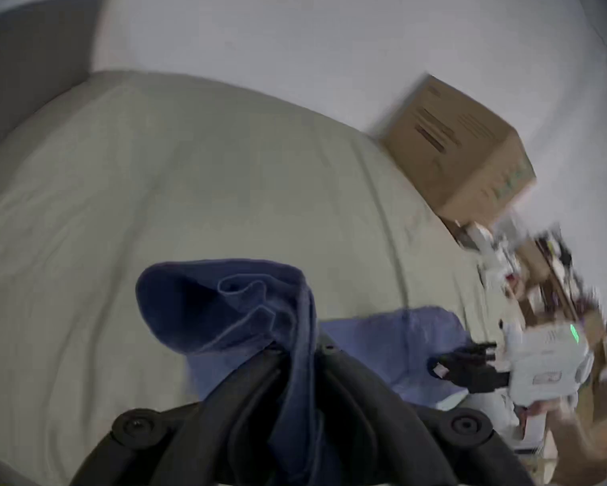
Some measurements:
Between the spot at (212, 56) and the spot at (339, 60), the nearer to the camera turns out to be the spot at (212, 56).
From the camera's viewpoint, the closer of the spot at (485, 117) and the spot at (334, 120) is the spot at (485, 117).
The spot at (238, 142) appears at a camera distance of 512 mm.
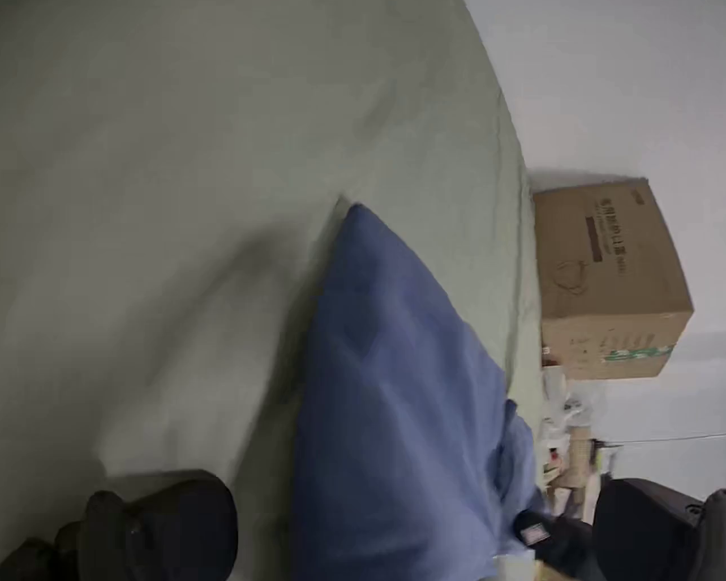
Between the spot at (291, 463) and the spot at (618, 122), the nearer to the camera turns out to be the spot at (291, 463).
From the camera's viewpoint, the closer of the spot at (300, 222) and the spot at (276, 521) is the spot at (276, 521).
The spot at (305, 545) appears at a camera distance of 79 mm.
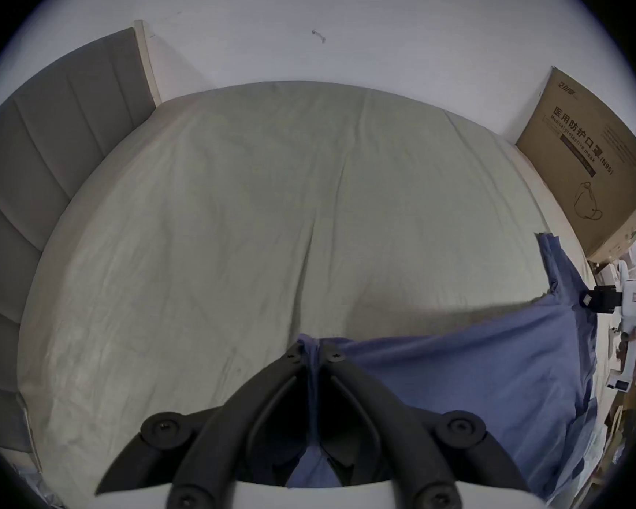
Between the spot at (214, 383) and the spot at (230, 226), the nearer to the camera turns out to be the spot at (214, 383).
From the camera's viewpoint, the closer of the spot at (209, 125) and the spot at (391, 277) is the spot at (391, 277).
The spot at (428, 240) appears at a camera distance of 214 mm.
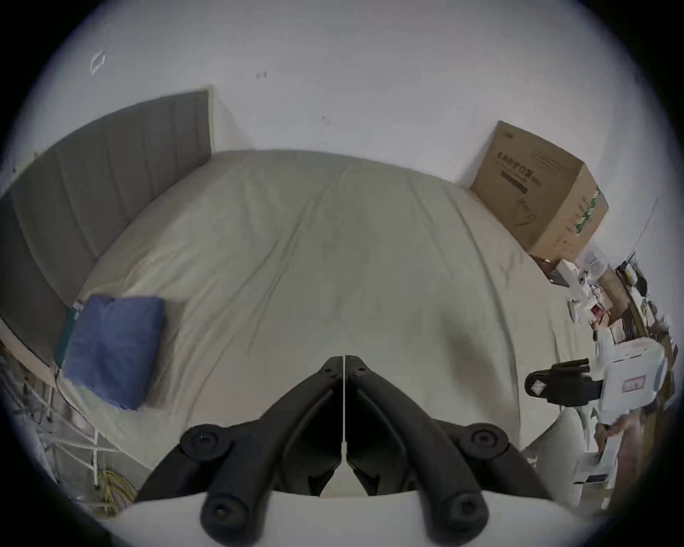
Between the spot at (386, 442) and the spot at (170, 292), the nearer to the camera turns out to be the spot at (386, 442).
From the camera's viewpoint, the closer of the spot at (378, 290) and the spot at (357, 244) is the spot at (378, 290).
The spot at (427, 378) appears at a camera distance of 255 mm.
